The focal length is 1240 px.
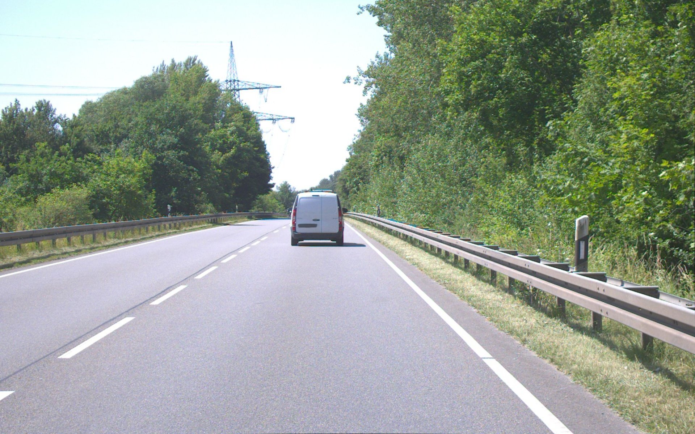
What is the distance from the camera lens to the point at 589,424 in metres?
8.25

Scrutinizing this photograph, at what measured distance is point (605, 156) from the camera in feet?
88.9

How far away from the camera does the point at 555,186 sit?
30.9 meters

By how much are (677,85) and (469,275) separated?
21.4 ft

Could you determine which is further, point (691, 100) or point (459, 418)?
point (691, 100)

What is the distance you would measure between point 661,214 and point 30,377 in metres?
16.7

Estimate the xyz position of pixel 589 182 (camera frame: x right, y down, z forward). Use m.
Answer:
(5.51, -0.69, 27.94)

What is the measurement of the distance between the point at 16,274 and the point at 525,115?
59.8 feet

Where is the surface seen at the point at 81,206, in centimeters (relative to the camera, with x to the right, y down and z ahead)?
(-1093, -25, 5155)

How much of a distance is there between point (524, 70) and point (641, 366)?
27171 mm

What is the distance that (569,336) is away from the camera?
13.0m

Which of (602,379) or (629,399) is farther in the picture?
(602,379)

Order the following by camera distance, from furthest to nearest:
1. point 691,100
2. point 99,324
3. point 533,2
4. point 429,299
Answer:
point 533,2
point 691,100
point 429,299
point 99,324

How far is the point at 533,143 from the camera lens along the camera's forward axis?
1531 inches

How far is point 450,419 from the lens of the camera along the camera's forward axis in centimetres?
858

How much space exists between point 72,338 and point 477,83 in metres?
26.8

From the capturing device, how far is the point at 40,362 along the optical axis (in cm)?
1152

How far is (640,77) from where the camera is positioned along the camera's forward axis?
26609 millimetres

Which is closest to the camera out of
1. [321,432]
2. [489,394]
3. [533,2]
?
[321,432]

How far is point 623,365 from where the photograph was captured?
423 inches

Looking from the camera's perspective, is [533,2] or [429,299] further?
[533,2]

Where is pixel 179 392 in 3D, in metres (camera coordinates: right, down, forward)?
(-1.30, 1.40, 9.75)

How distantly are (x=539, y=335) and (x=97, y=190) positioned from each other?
137 feet
